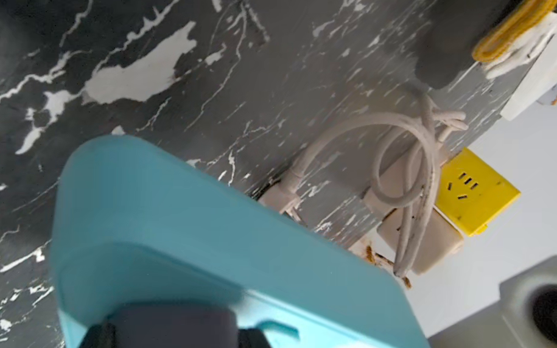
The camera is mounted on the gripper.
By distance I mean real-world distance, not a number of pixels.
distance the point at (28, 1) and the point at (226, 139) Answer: ~11.8 cm.
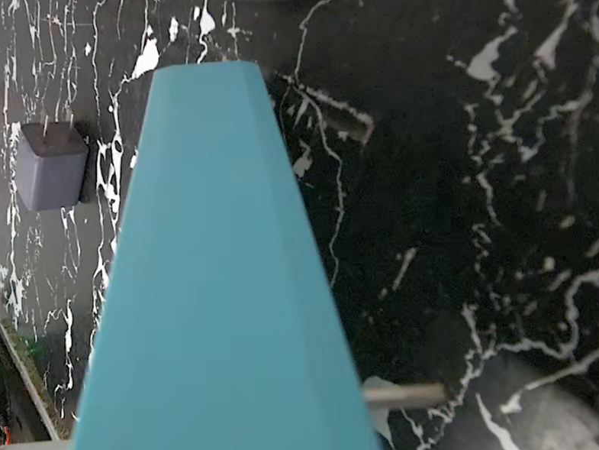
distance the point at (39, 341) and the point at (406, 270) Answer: ~28.8 cm.
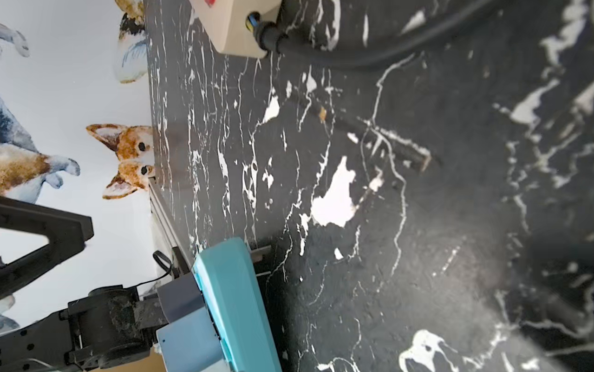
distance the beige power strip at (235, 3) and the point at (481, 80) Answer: ~12.3 cm.
